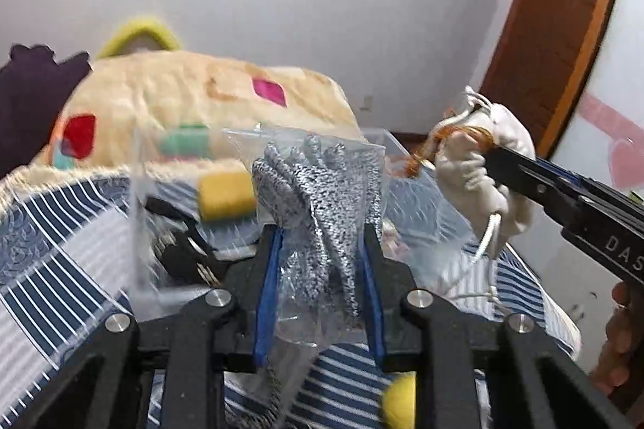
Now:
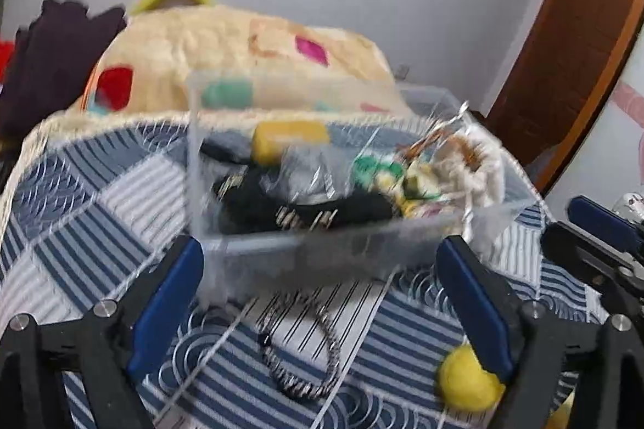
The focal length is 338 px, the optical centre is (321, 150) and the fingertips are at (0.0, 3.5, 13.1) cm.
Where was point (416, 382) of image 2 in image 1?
[358, 416]
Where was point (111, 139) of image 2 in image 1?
[72, 191]
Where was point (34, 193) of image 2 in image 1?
[3, 244]
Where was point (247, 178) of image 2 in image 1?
[182, 234]
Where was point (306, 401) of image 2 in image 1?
out of view
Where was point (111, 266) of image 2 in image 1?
[71, 312]
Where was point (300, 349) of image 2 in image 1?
[243, 388]
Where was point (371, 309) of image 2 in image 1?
[312, 351]
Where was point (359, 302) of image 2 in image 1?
[300, 344]
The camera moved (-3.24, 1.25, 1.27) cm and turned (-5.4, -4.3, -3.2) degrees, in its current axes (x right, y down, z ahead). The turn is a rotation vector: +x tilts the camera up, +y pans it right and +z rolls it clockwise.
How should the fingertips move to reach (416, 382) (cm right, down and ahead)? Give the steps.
Same point in image 1: (358, 416)
Lens distortion: too large to triangulate
Estimated depth ≈ 17.3 cm
Right of the camera ≈ 6.1 cm
Down from the camera ≈ 14.9 cm
Offset = (right, down, depth) − fingertips = (6.1, 14.9, 17.3) − (0.0, 3.5, 13.1) = (6.1, 11.4, 4.2) cm
Would closing now pinch that exact spot? no
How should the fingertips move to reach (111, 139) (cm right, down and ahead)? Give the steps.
Same point in image 1: (72, 191)
Lens distortion: too large to triangulate
Estimated depth ≈ 27.0 cm
Right of the camera ≈ -19.4 cm
Down from the camera ≈ -1.1 cm
Offset = (right, down, depth) − fingertips = (-19.4, -1.1, 27.0) − (0.0, 3.5, 13.1) = (-19.4, -4.6, 13.9) cm
Would closing now pinch that exact spot? no
